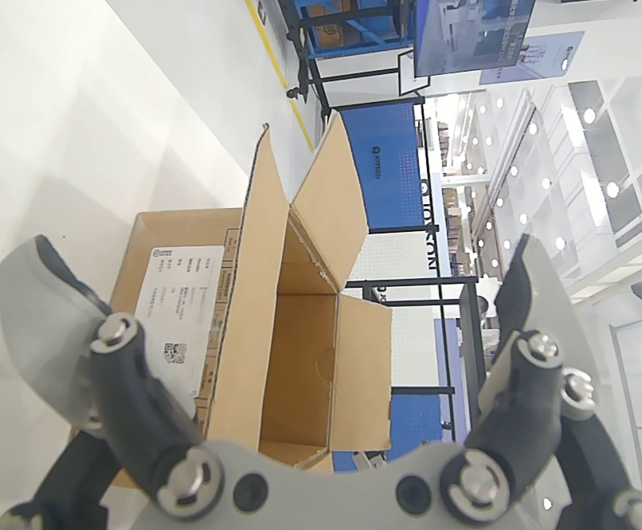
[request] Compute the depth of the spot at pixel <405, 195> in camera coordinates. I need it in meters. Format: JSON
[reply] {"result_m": 3.571}
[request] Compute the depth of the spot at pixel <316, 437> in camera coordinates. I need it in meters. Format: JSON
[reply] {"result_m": 0.551}
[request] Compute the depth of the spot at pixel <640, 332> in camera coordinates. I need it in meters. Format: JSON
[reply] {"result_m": 4.897}
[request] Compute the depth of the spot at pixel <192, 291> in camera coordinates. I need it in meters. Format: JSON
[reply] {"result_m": 0.340}
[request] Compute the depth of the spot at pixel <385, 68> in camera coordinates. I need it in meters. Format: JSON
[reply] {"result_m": 3.327}
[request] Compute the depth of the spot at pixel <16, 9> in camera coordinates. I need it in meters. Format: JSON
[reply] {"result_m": 0.253}
